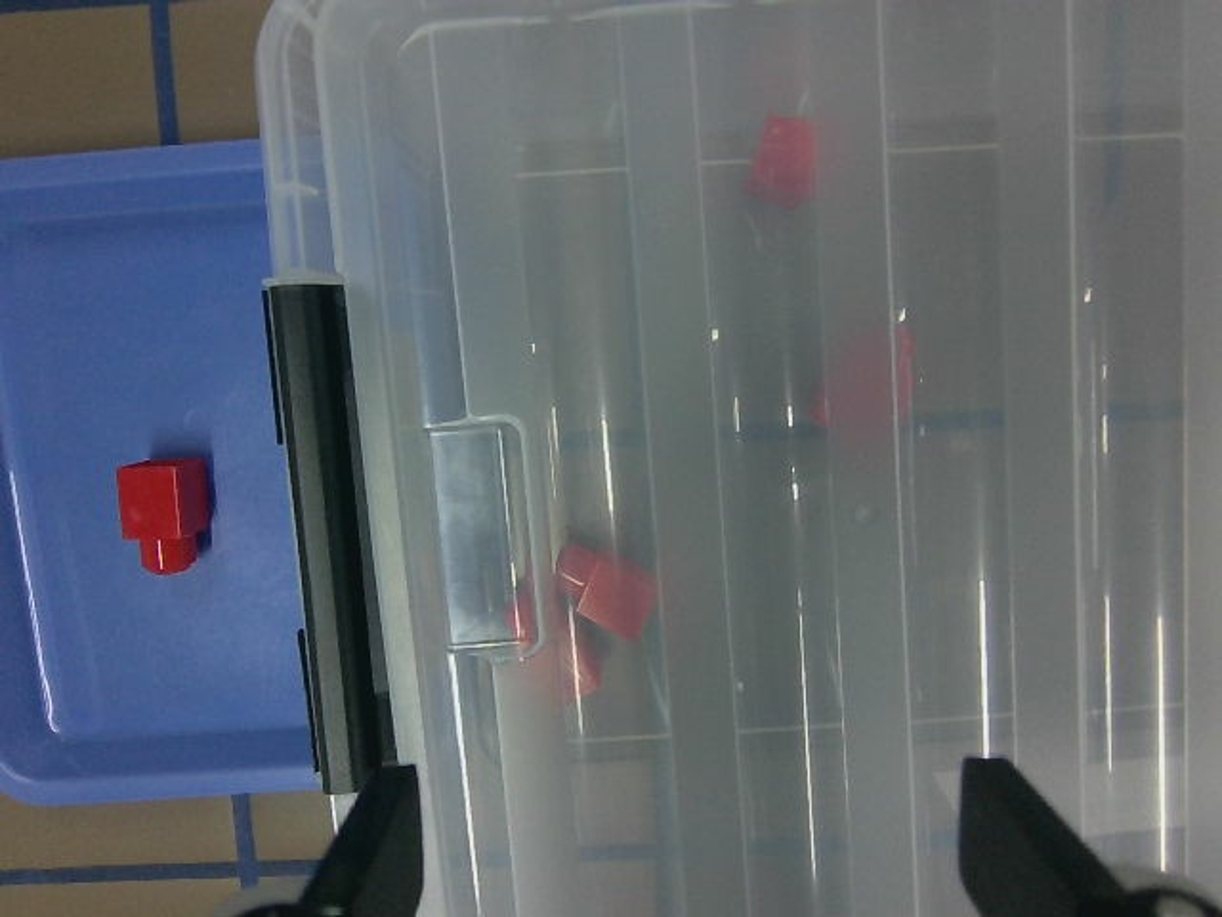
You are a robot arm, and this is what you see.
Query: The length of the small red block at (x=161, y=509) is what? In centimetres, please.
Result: 6.0
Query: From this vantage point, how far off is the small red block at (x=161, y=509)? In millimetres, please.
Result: 445
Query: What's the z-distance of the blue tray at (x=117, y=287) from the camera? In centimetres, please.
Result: 46.0
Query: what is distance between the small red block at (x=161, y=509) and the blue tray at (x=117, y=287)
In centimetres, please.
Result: 12.0
